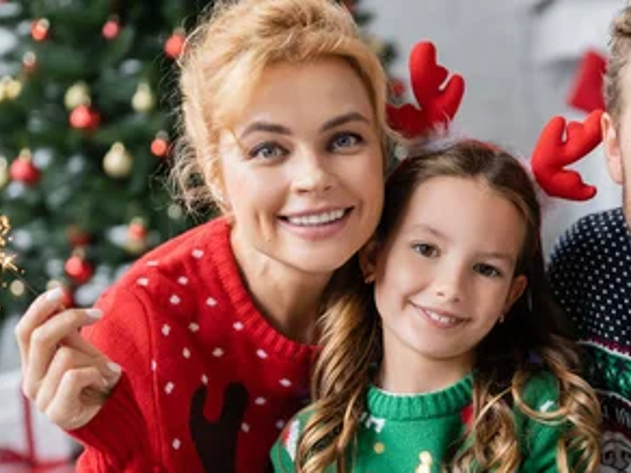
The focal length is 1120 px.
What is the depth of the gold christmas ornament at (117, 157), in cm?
257.8
